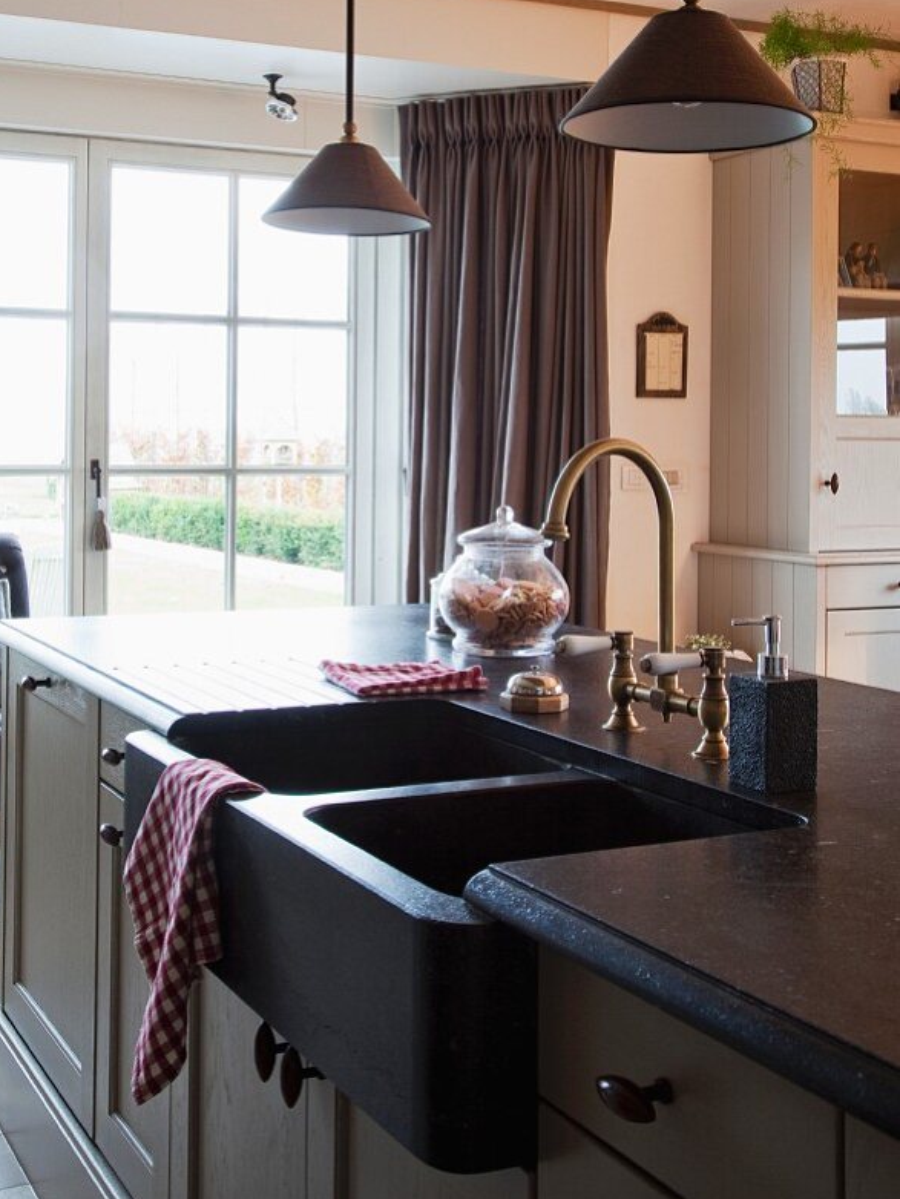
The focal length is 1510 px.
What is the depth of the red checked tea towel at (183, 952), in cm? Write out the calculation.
Edges: (221, 763), (137, 1105)
True size ≈ 38.6 cm
Apparent size = √((221 − 137)² + (1105 − 763)²) = 352 px
Distance = focal length × true size / apparent size = 1510 × 38.6 / 352 = 165.6 cm
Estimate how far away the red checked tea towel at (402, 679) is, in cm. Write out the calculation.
Edges: (325, 680), (486, 679)
True size ≈ 24.5 cm
Apparent size = √((486 − 325)² + (680 − 679)²) = 161 px
Distance = focal length × true size / apparent size = 1510 × 24.5 / 161 = 229.8 cm
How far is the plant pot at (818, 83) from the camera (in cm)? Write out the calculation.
Edges: (818, 57), (818, 118)
True size ≈ 17.9 cm
Apparent size = 118 − 57 = 61 px
Distance = focal length × true size / apparent size = 1510 × 17.9 / 61 = 443.1 cm
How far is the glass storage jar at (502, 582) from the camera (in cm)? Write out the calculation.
Edges: (502, 506), (502, 658)
True size ≈ 25.8 cm
Apparent size = 658 − 506 = 152 px
Distance = focal length × true size / apparent size = 1510 × 25.8 / 152 = 256.3 cm
